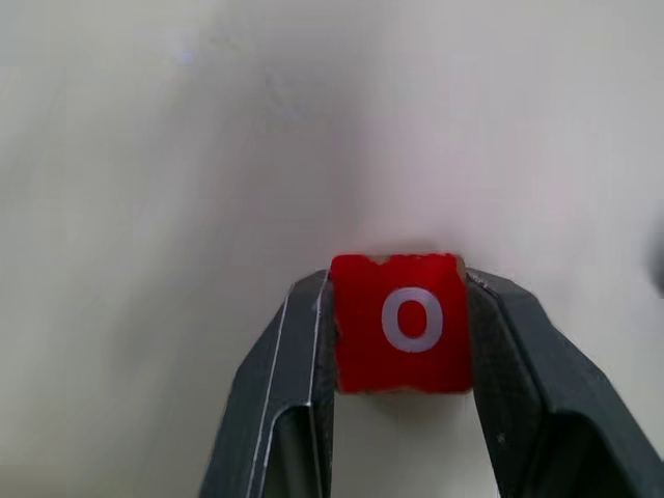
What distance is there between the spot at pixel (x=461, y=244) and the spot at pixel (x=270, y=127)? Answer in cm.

6.0 centimeters

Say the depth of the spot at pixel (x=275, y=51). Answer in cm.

11.4 centimeters

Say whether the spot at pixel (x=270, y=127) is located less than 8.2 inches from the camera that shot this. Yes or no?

yes

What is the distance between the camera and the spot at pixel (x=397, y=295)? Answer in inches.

3.6 inches

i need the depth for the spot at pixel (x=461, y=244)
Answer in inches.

4.2 inches

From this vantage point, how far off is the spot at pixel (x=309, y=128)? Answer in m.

0.111 meters

